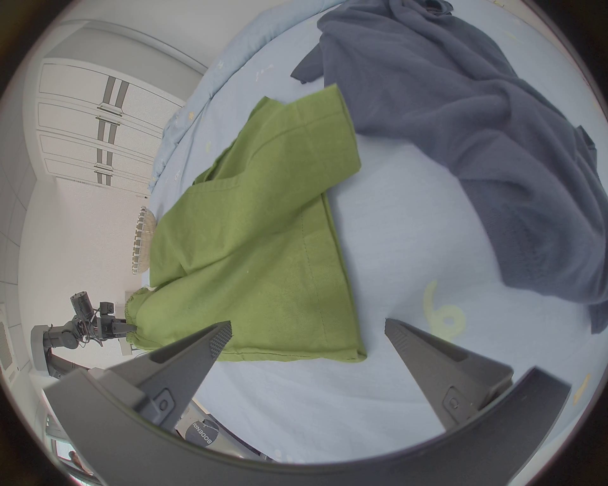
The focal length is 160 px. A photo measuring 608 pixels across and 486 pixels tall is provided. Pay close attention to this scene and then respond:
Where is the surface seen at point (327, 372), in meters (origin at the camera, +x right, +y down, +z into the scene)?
(0.018, 0.098, 0.104)

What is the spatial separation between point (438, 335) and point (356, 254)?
0.07m

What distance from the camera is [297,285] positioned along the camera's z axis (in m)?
0.12

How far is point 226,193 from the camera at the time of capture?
0.17m

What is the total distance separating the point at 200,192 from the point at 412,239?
0.24m

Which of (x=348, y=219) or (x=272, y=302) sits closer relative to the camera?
(x=348, y=219)

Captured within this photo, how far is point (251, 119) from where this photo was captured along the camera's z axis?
180 millimetres

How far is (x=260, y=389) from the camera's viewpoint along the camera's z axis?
136 millimetres

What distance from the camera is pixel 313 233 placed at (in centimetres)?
12.1

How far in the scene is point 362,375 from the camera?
9.0 centimetres

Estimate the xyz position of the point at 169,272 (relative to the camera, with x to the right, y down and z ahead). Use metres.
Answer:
(-0.206, 0.045, 0.206)

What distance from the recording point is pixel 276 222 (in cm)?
13.0

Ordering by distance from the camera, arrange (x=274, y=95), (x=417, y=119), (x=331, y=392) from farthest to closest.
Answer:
(x=274, y=95) > (x=331, y=392) > (x=417, y=119)

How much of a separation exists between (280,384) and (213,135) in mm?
446

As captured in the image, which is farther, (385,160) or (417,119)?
(385,160)

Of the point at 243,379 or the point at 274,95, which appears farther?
the point at 274,95

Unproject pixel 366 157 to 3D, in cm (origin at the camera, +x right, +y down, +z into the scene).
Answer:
(4.7, -6.3, 10.9)

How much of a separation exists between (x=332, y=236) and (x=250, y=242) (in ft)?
0.25

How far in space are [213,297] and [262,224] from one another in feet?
0.37

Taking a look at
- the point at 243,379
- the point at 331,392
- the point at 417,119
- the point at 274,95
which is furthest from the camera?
the point at 274,95

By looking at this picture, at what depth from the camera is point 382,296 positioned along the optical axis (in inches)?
3.69

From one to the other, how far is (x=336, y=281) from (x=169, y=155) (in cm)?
100.0

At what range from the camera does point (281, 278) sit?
132mm
